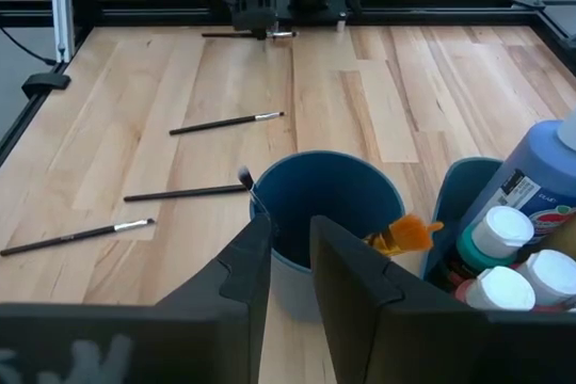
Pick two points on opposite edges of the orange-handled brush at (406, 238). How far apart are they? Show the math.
True size ~ 1.4 cm
Endpoints: (397, 220), (413, 250)
Size in the image = sqrt((413 - 397)**2 + (250 - 220)**2) = 34 px
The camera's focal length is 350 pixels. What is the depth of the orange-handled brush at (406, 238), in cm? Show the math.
Depth = focal length * true size / size in the image = 350 * 1.4 / 34 = 14.4 cm
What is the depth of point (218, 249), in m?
0.32
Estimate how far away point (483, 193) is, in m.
0.24
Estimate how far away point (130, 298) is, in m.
0.29
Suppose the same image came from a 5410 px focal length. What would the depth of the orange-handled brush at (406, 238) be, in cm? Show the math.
Depth = focal length * true size / size in the image = 5410 * 1.4 / 34 = 222.8 cm
